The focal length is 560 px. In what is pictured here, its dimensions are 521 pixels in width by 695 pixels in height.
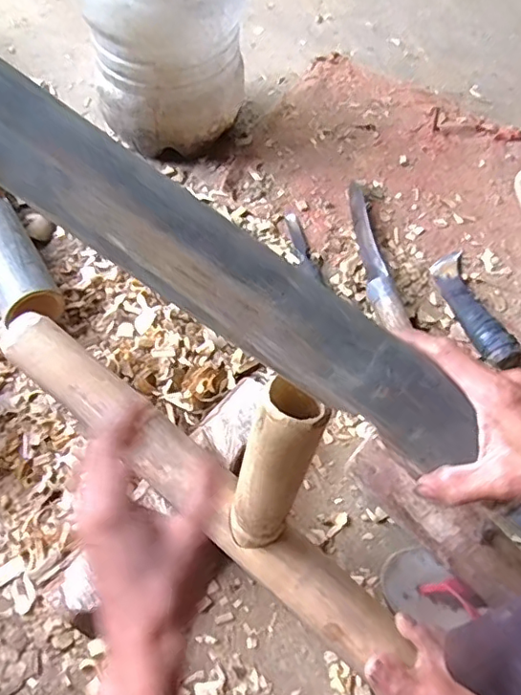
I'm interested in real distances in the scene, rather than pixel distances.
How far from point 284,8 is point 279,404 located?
3.555ft

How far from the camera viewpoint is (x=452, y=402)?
13.51 inches

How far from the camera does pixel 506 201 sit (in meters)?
0.903

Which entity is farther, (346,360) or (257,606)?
(257,606)

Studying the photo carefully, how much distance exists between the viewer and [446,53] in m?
1.118

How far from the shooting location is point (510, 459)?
0.321 m

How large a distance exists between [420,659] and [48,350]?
45.2cm

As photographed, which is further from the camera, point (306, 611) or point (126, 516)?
point (306, 611)

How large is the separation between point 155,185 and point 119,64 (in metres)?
0.544

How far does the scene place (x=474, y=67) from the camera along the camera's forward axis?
43.19 inches

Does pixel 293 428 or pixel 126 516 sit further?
pixel 293 428

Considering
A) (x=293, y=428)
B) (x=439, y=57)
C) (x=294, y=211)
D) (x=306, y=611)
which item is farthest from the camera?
(x=439, y=57)

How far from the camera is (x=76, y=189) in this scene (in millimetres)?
319

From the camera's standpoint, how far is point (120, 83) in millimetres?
789

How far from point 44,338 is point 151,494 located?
19.5cm

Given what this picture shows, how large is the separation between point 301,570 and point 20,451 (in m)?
0.342

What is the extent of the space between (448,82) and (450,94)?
43 mm

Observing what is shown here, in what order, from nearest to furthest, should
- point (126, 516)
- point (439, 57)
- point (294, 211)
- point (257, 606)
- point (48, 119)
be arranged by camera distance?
point (126, 516) < point (48, 119) < point (257, 606) < point (294, 211) < point (439, 57)

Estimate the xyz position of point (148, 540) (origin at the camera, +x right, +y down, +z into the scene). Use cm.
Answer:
(-5.7, 9.9, 29.0)

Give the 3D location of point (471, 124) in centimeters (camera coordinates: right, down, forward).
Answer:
(37.1, -39.1, 99.2)

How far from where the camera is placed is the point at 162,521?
0.979ft

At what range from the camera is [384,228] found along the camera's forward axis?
0.853 m

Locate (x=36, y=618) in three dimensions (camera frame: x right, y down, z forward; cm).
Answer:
(-22.3, 27.0, 56.3)
